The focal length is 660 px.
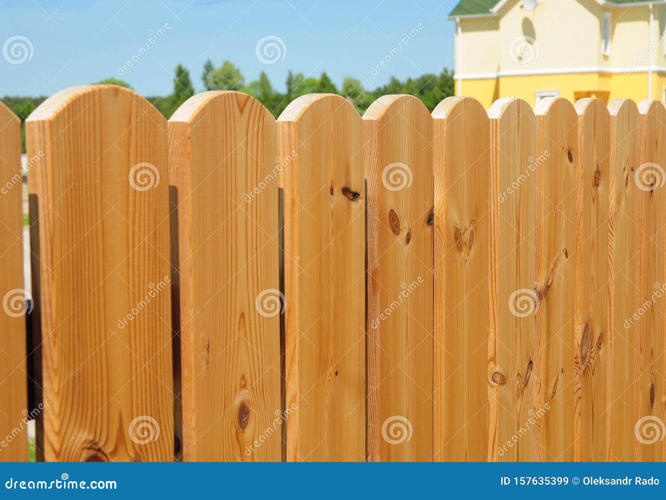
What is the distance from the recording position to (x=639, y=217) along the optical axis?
9.54ft

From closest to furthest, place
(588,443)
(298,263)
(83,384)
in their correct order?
(83,384), (298,263), (588,443)

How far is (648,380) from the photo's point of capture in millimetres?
3073

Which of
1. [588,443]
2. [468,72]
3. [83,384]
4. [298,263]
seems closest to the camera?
[83,384]

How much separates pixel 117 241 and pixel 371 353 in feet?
2.69

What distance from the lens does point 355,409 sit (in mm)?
1878

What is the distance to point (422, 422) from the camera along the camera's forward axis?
6.75 feet

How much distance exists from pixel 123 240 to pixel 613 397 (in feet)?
7.43

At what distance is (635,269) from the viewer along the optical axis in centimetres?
292

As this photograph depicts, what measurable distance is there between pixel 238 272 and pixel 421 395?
0.78 m

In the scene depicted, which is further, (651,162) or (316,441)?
(651,162)

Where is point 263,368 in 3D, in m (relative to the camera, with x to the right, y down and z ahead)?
(-0.17, 0.30, 1.67)

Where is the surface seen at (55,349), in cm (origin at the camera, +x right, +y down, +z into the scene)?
(-56, 20, 134)

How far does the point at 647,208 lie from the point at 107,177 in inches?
96.5

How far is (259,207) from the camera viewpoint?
1614mm

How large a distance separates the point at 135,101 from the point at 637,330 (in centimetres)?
245

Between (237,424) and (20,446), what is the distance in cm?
49

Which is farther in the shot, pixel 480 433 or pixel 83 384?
pixel 480 433

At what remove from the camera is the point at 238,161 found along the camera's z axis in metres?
1.56

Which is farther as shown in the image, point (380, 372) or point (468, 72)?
point (468, 72)

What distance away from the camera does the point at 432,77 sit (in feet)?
131

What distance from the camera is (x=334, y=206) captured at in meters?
1.76
